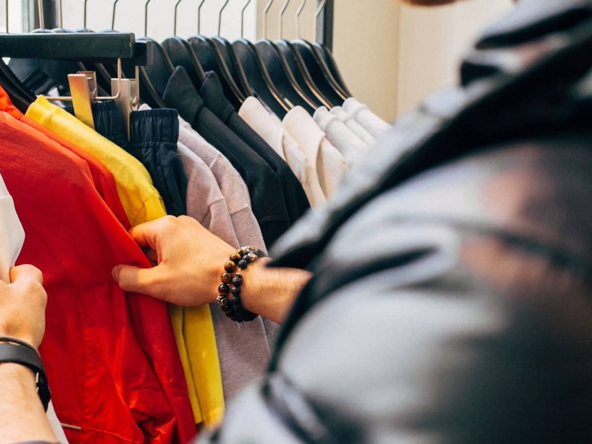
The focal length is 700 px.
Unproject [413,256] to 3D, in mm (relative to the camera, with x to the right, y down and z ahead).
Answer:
(48, 14, 288)

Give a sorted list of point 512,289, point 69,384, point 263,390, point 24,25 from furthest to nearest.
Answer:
point 24,25 > point 69,384 > point 263,390 > point 512,289

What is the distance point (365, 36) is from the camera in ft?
8.38

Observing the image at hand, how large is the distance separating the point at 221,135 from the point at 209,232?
21 cm

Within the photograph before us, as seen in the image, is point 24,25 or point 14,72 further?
point 24,25

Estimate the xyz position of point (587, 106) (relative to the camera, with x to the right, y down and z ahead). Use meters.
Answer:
(0.12, -0.05, 0.28)

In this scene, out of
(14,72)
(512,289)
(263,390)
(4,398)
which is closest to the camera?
(512,289)

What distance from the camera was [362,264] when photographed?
300mm

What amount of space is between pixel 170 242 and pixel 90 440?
27 centimetres

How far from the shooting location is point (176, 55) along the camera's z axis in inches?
47.7

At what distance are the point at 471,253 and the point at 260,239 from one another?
29.3 inches

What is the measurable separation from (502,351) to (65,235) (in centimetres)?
69

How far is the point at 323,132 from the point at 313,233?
2.91 feet

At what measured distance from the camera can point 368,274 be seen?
30cm

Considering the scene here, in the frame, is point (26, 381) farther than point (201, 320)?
No

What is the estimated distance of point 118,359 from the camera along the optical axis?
2.90 ft

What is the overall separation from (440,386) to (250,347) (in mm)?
745

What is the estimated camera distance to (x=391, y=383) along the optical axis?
10.9 inches

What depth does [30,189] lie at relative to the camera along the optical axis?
0.83 meters

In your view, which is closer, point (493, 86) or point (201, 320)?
point (493, 86)

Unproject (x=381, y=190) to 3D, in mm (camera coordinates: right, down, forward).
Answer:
(41, -15, 339)

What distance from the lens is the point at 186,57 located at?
122cm

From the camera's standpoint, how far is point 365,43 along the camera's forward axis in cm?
256
